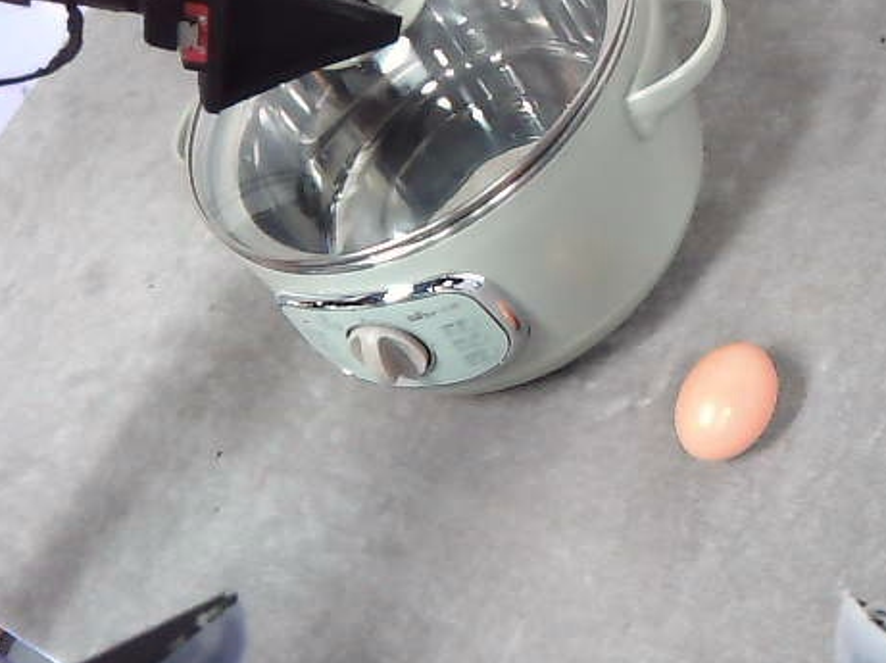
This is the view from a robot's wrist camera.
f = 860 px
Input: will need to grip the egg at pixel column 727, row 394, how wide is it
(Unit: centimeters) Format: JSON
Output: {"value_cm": 4}
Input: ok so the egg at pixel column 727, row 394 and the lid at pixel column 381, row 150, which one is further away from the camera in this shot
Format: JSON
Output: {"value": "lid"}
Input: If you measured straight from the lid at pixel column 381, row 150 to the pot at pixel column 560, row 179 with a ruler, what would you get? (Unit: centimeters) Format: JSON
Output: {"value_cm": 18}
